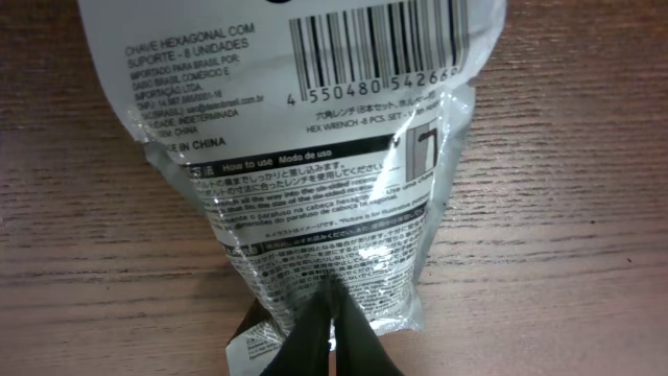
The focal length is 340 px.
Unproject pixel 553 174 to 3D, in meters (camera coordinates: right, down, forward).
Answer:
(0.074, -0.004, 0.111)

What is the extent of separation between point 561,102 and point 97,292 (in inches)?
6.50

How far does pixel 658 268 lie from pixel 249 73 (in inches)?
7.00

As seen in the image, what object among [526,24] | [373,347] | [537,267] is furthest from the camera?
[537,267]

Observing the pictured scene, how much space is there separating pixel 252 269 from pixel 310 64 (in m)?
0.05

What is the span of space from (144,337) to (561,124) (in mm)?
168

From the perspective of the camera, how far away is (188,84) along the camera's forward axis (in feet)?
0.23

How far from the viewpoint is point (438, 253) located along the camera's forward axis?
4.90 inches

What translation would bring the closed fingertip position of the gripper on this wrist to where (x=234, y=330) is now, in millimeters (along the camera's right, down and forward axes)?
(-39, 24, 42)

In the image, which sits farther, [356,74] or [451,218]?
[451,218]

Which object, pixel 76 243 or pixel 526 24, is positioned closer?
pixel 526 24

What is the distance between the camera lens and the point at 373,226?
0.09m

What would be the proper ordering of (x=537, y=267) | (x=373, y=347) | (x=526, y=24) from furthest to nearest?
(x=537, y=267)
(x=526, y=24)
(x=373, y=347)

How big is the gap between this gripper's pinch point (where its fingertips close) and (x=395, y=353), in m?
0.08

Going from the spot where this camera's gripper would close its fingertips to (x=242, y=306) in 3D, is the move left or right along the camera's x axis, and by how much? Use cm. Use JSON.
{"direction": "left", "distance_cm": 3.4}

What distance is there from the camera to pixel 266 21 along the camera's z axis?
65 mm

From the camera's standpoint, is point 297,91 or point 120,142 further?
point 120,142

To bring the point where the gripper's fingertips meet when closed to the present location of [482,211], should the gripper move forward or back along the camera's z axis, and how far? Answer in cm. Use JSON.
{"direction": "forward", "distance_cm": 2.2}

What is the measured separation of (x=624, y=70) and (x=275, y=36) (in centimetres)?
9.8

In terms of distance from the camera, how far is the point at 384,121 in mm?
75

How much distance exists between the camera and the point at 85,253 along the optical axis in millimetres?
111

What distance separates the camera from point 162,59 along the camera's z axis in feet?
0.22

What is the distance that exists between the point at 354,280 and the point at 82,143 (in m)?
0.08

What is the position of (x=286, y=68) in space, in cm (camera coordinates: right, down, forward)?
(-0.9, -2.4, 6.9)

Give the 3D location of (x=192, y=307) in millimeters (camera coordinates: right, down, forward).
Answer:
(-53, 46, 128)

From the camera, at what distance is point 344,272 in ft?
0.30

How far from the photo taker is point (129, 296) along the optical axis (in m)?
0.12
